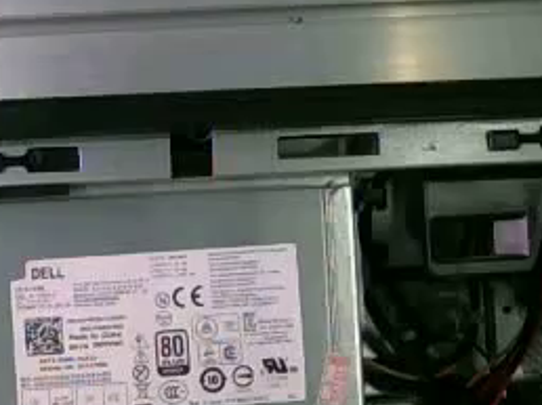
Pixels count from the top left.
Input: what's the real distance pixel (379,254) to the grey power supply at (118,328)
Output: 19.0 cm
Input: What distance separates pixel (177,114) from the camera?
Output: 21.3 cm
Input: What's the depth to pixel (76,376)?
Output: 21.4 cm
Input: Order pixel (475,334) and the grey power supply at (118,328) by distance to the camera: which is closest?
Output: the grey power supply at (118,328)
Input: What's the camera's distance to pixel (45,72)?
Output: 37.3 cm
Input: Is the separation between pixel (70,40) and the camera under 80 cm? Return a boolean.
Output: true
